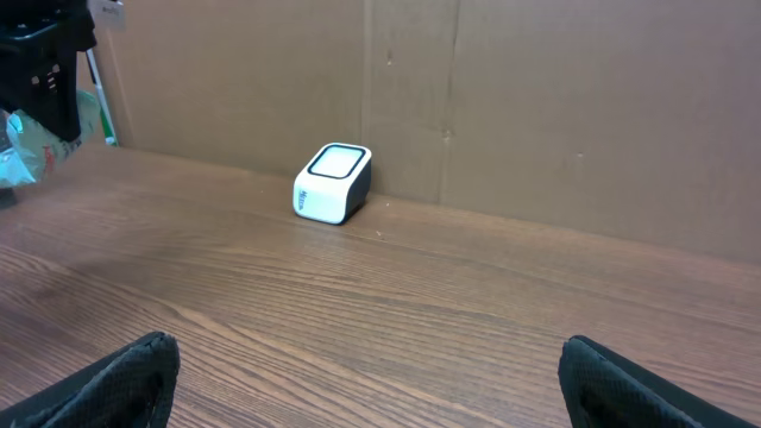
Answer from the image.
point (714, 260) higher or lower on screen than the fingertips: higher
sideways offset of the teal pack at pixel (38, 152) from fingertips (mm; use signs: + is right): -275
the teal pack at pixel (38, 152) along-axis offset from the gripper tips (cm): 22.6
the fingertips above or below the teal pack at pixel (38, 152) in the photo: below
